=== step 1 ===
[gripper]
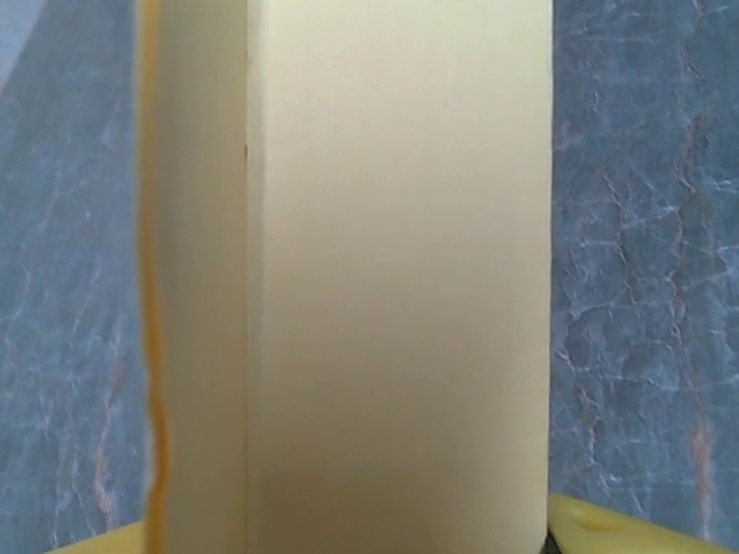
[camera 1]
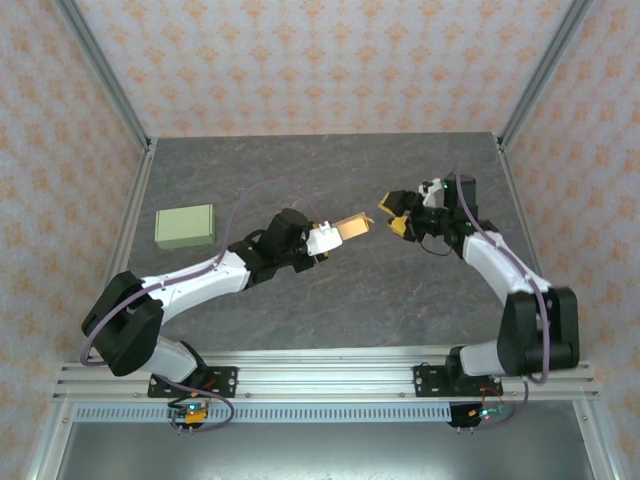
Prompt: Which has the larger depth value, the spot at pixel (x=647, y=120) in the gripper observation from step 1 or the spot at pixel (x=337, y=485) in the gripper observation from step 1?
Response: the spot at pixel (x=647, y=120) in the gripper observation from step 1

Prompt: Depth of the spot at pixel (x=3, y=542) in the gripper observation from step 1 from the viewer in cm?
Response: roughly 30.9 centimeters

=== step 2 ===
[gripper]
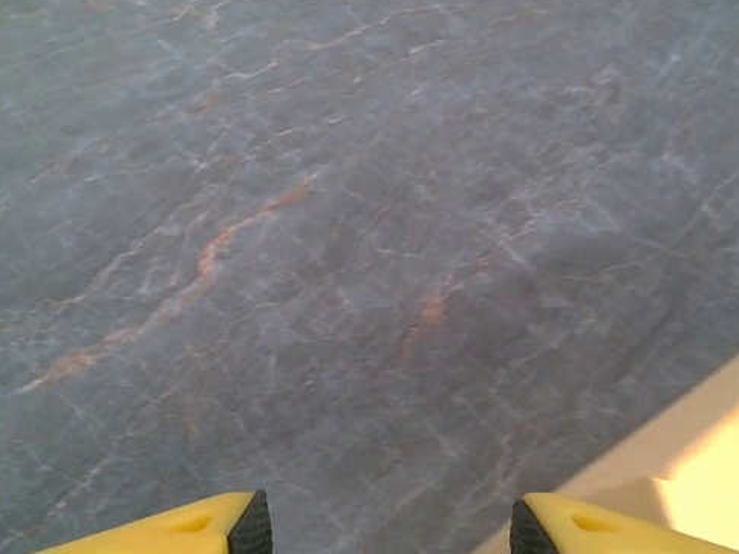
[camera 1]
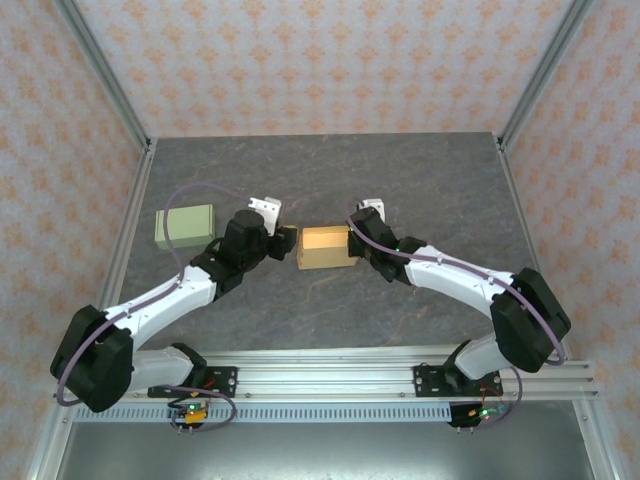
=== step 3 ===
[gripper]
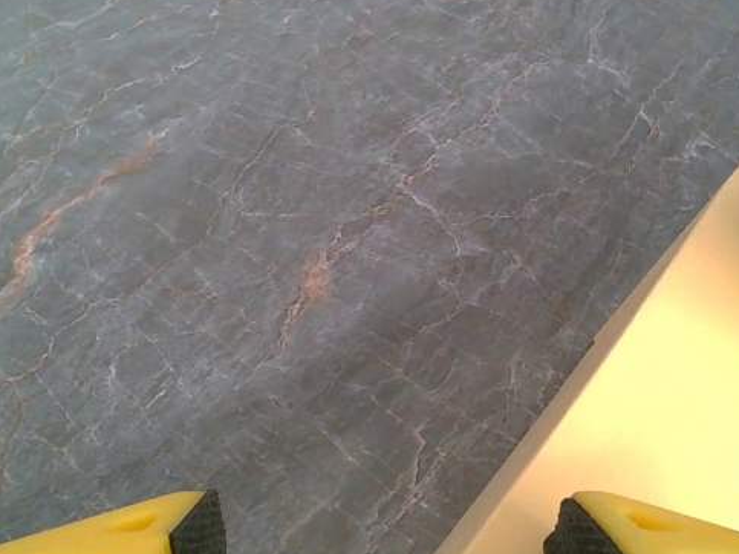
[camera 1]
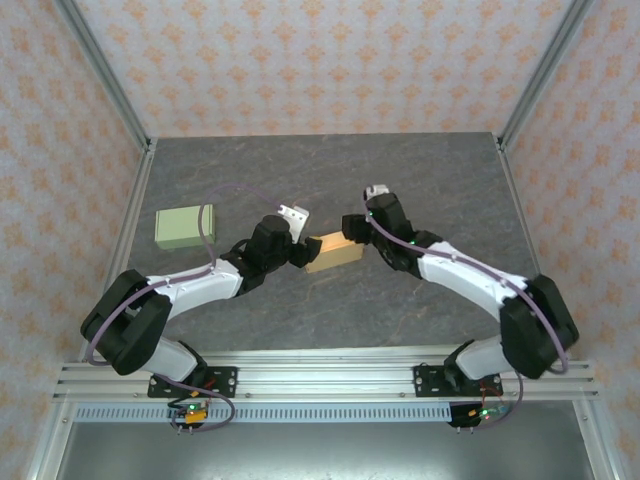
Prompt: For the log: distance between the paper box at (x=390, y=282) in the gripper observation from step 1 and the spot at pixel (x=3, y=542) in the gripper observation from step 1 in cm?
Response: roughly 33.6 centimeters

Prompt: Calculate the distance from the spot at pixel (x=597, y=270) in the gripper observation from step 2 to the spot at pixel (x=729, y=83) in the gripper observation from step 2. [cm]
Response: roughly 23.5 centimeters

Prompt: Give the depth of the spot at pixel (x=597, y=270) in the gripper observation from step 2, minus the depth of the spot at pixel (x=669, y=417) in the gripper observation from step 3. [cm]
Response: 21.3 centimeters

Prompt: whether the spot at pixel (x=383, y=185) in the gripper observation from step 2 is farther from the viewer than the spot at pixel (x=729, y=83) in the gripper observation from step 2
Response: no

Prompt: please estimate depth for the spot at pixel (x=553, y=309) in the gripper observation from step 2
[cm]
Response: roughly 30.8 centimeters

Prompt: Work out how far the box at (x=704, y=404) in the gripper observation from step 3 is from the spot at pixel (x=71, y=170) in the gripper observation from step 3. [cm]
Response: roughly 25.3 centimeters

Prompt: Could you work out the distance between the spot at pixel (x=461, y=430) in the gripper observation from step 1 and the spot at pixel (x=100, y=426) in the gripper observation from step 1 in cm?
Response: roughly 28.2 centimeters

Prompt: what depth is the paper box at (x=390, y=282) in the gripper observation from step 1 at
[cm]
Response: roughly 7.0 centimeters

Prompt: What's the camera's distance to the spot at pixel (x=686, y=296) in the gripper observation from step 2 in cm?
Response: roughly 32.4 centimeters

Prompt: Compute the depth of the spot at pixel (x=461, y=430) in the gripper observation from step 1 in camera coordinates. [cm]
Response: roughly 7.1 centimeters

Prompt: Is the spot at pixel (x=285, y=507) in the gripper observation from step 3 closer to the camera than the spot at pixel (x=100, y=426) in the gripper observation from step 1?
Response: yes

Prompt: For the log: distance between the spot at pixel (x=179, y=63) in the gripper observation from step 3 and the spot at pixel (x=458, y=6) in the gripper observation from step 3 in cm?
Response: roughly 16.0 centimeters

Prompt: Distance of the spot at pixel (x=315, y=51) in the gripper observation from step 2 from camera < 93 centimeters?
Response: yes

